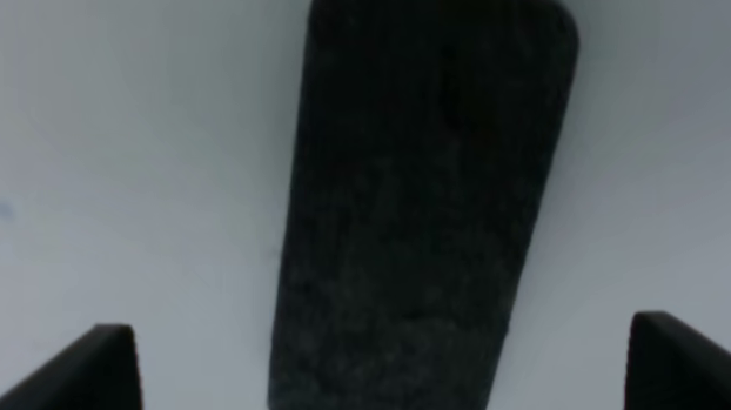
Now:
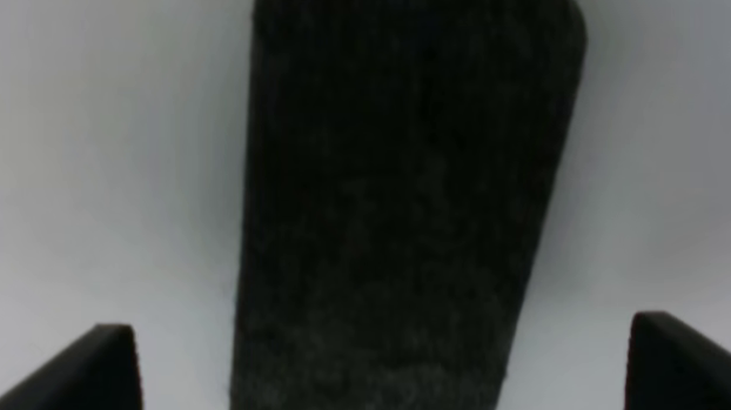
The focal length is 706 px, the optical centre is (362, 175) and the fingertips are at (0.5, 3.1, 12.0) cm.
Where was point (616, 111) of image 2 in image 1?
[609, 102]
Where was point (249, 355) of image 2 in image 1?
[290, 305]
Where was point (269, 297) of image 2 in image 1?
[310, 254]
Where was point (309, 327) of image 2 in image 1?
[342, 282]
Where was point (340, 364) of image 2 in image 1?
[366, 316]
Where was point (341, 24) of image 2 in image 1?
[380, 26]
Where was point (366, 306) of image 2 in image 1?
[390, 264]
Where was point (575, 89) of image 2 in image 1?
[569, 86]
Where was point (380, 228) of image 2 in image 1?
[404, 196]
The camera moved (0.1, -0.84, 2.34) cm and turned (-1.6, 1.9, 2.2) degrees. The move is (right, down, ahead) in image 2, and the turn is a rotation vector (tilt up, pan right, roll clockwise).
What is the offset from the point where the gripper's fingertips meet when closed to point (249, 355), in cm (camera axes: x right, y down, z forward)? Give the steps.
Match in image 1: (290, 305)
Lens distortion: small
Corrected for the turn = (290, 305) rotated by (1.6, -1.9, -2.2) degrees = (271, 288)
Shift in y = 288 - 355 = -67 px
Pixels from centre = 288 - 175 = 113 px
Depth = (focal length × move down - pixels from centre × move ahead) / shift = (706 × (-0.84) - 113 × 2.34) / (-67) = (-593.04 - 264.42) / (-67) = -857.46 / (-67) = 12.8 cm
Right of the camera = (x - centre x) × depth / focal length = (249 - 362) × 12.8 / 706 = -2.0 cm
Down from the camera = (y - centre y) × depth / focal length = (355 - 175) × 12.8 / 706 = 3.3 cm
Offset = (right, down, depth) - fingertips = (-2.0, 3.3, 12.8) - (0.5, 3.1, 12.0) = (-2.5, 0.2, 0.8) cm
Would the fingertips close on that exact spot? maybe
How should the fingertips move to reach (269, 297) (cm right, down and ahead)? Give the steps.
Match in image 1: (310, 254)
Lens distortion: small
Corrected for the turn = (310, 254) rotated by (1.6, -1.9, -2.2) degrees = (289, 237)
Shift in y = 237 - 297 = -60 px
Pixels from centre = 237 - 175 = 62 px
Depth = (focal length × move down - pixels from centre × move ahead) / shift = (706 × (-0.84) - 62 × 2.34) / (-60) = (-593.04 - 145.08) / (-60) = -738.12 / (-60) = 12.3 cm
Right of the camera = (x - centre x) × depth / focal length = (269 - 362) × 12.3 / 706 = -1.6 cm
Down from the camera = (y - centre y) × depth / focal length = (297 - 175) × 12.3 / 706 = 2.1 cm
Offset = (right, down, depth) - fingertips = (-1.6, 2.1, 12.3) - (0.5, 3.1, 12.0) = (-2.1, -1.0, 0.3) cm
Would the fingertips close on that exact spot? maybe
